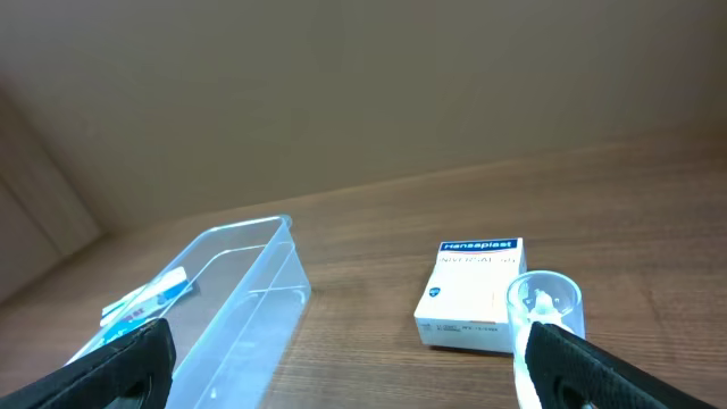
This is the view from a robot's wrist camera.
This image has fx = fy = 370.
1. Work out how far the surface at (220, 140) is from the camera's viewpoint. Reply in plain English.
The surface at (220, 140) lies at roughly 72.1 cm from the camera.
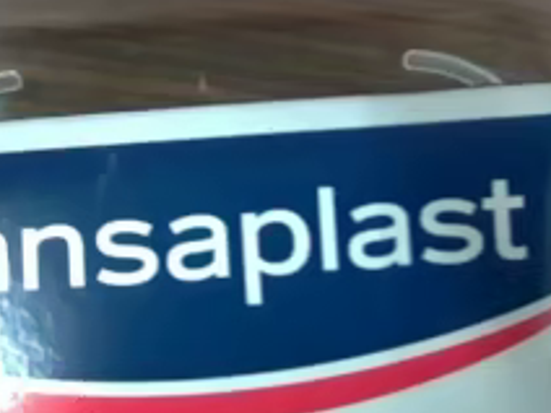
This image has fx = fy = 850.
2. Work out how far the surface at (367, 35) is from the camera's viewpoint. Reply in plain English.
The surface at (367, 35) lies at roughly 12.5 cm from the camera.
